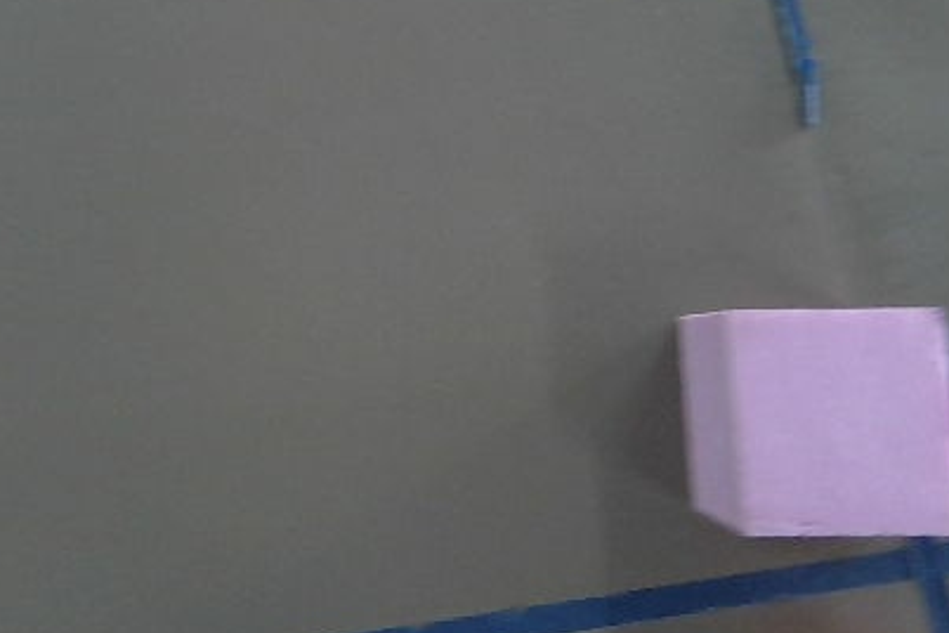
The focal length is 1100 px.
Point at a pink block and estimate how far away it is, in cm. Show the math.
Location: (820, 414)
Edge pixels: (822, 311), (825, 535)
Span in pixels = sqrt((825 - 822)^2 + (535 - 311)^2) = 224 px
Actual span: about 6.3 cm
Depth = focal length * actual span / span in pixels = 1100 * 6.3 / 224 = 30.9 cm
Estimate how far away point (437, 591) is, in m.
0.361
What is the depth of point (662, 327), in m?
0.367
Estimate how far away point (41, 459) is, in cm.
37.9
